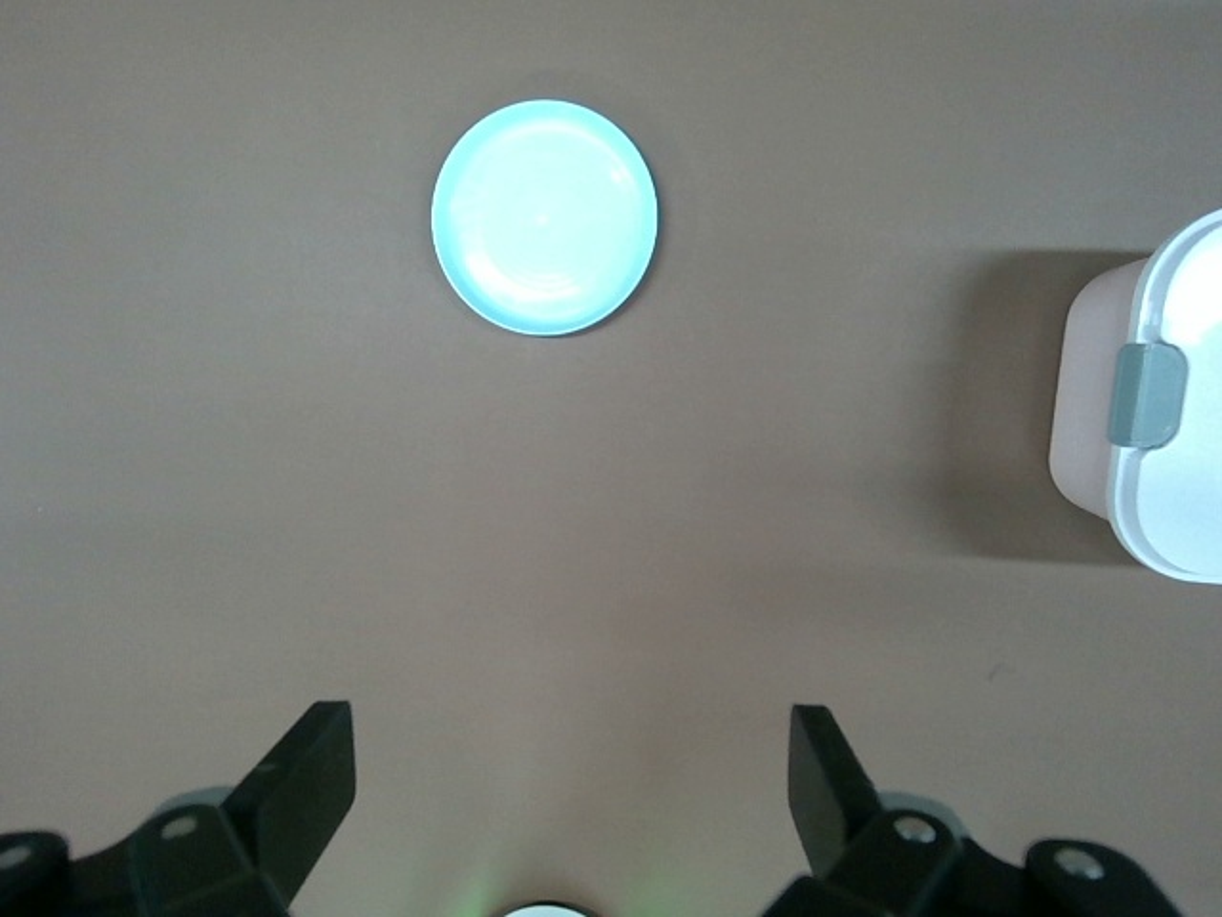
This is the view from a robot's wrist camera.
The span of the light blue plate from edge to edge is 7.2 inches.
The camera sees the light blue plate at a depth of 23.9 inches.
